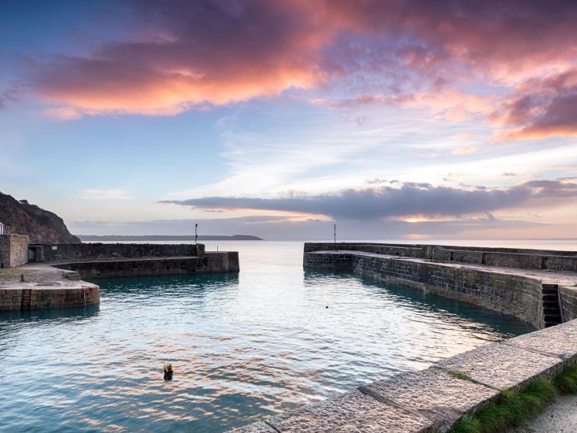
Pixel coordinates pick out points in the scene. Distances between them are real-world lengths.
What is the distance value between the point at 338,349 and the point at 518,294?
31.8 feet

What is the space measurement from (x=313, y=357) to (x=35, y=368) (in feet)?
25.3

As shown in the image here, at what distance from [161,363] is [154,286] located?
64.6ft

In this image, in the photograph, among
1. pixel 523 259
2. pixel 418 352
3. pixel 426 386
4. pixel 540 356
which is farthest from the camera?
pixel 523 259

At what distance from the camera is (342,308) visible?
19.6 metres

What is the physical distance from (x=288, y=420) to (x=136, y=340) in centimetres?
1176

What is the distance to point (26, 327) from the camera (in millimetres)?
15420

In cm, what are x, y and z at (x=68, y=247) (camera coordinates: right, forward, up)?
(-2009, 3512, -289)

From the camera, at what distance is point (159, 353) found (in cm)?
1181

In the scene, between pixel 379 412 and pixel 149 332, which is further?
pixel 149 332

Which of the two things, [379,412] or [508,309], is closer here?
[379,412]

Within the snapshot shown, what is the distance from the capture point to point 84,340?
1337 centimetres

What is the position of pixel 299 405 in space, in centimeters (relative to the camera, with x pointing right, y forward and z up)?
(23, 786, -389)

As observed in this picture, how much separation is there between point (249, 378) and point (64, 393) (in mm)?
4194

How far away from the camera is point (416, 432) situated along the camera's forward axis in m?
2.94

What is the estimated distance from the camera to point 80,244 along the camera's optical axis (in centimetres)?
3579

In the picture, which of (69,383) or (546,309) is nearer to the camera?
(69,383)

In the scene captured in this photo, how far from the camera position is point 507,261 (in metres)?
23.4

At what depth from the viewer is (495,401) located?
3638 millimetres

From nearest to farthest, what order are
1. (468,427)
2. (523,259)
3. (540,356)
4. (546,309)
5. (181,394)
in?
(468,427)
(540,356)
(181,394)
(546,309)
(523,259)

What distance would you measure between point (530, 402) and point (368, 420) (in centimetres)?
180

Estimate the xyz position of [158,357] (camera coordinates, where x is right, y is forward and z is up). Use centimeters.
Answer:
(-386, 1135, -421)

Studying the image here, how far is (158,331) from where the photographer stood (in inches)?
580
